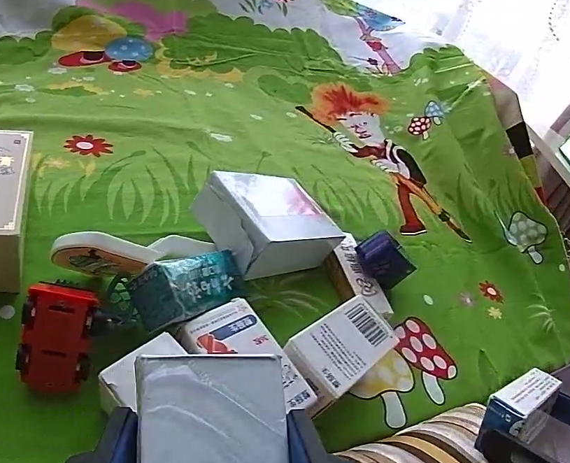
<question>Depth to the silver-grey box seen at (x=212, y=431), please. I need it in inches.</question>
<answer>Roughly 3.9 in.</answer>
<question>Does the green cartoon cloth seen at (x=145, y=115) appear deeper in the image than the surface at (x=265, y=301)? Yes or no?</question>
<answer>Yes.</answer>
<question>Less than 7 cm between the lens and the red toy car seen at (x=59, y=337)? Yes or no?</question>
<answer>No.</answer>
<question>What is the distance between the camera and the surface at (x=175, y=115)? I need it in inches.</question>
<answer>Estimated at 16.1 in.</answer>
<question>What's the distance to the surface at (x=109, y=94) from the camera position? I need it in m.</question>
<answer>0.403 m.</answer>
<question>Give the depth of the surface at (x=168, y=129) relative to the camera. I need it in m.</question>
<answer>Looks like 0.385 m.</answer>
